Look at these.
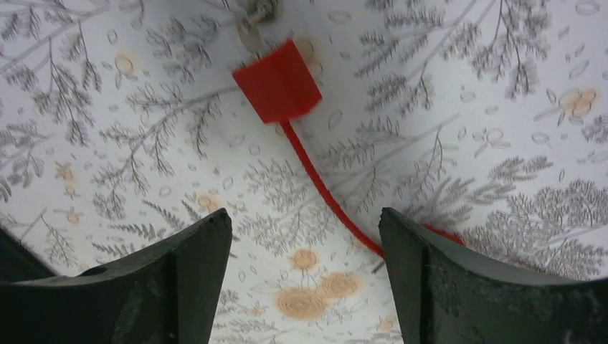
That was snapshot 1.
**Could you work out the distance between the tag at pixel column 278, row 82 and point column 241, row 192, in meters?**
approx. 0.087 m

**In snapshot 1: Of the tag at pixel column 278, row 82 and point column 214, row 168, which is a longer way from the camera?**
point column 214, row 168

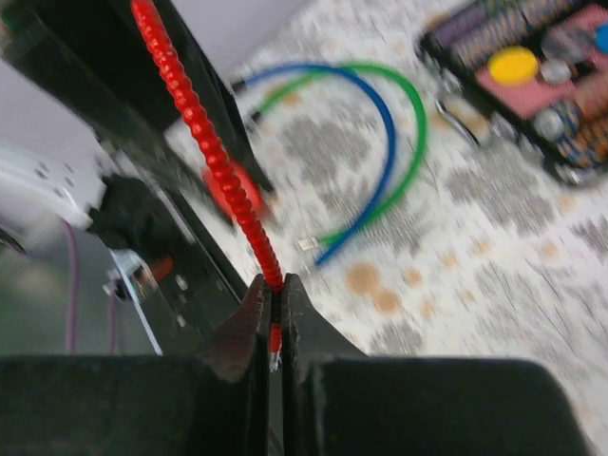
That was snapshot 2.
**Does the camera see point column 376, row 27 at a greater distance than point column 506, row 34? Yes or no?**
yes

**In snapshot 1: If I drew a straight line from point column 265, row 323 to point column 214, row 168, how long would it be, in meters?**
approx. 0.167 m

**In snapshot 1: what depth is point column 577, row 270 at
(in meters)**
approx. 0.219 m

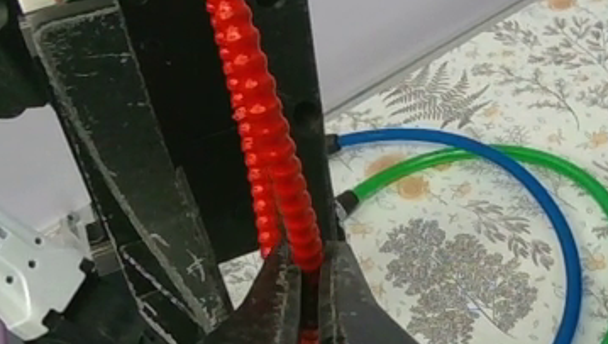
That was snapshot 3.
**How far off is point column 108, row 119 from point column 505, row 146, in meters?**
approx. 0.569 m

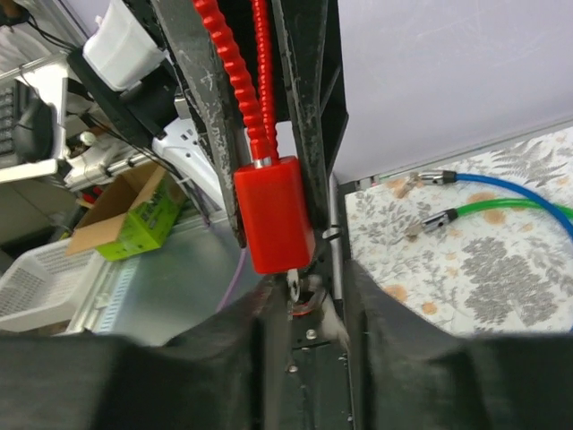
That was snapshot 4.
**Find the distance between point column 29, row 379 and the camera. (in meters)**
approx. 0.034 m

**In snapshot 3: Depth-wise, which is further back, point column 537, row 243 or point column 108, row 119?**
point column 537, row 243

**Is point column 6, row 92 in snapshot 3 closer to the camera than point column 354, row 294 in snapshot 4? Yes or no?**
no

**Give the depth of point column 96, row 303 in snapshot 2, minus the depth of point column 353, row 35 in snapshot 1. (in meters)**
0.469 m

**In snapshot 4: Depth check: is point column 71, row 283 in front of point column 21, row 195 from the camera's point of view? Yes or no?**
yes

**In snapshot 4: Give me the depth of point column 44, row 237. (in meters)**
approx. 2.817 m

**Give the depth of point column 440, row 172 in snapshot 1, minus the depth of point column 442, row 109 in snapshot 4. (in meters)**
-0.549 m

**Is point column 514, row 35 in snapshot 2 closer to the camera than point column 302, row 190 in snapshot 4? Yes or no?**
no

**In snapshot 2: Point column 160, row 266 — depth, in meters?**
approx. 0.592 m

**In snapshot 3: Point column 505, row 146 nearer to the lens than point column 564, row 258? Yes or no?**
no

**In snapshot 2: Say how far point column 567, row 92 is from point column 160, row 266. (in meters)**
approx. 0.551 m

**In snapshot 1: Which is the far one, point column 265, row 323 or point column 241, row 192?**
point column 265, row 323

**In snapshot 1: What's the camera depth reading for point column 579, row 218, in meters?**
approx. 0.194 m

